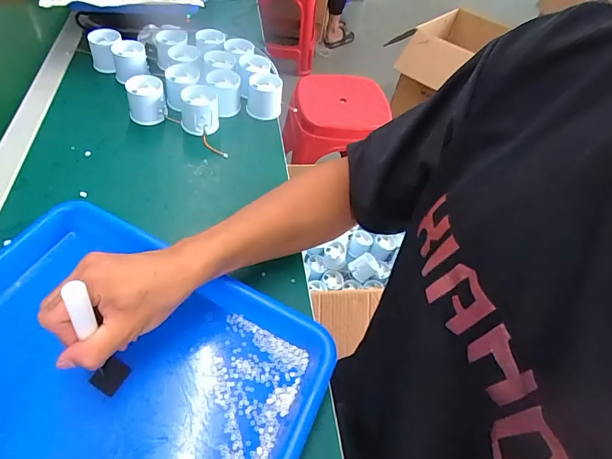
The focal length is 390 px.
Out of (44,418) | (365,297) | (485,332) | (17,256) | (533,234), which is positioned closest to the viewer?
(533,234)

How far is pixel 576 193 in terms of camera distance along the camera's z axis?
0.20 metres

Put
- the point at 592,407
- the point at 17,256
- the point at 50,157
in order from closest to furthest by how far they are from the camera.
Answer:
the point at 592,407 → the point at 17,256 → the point at 50,157

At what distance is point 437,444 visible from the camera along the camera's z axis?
28.1cm

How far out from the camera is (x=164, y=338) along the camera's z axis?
0.36m

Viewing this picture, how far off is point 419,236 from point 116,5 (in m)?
0.58

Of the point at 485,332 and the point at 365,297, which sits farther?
the point at 365,297

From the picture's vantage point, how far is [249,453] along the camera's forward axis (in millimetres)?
325

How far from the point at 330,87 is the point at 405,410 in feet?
3.13

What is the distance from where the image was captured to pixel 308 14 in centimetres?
172.0

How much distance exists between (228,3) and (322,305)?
0.67 meters

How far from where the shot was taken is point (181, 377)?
0.35m

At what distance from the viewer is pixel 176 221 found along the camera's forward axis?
45.2cm

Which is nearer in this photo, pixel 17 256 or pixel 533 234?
pixel 533 234

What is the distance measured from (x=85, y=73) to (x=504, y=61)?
634 mm

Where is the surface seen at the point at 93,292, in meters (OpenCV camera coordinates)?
(-0.160, 0.046, 0.278)

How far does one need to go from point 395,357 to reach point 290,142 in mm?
1116

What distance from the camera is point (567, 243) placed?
0.20 meters

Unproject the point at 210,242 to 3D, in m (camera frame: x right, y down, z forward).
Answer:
(-0.087, 0.011, 0.341)

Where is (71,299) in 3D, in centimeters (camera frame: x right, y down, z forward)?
(-16.6, 4.9, 26.0)

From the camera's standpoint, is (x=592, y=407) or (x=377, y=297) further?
(x=377, y=297)

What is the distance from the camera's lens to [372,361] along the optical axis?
0.36 meters

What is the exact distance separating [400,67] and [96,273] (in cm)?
141.3
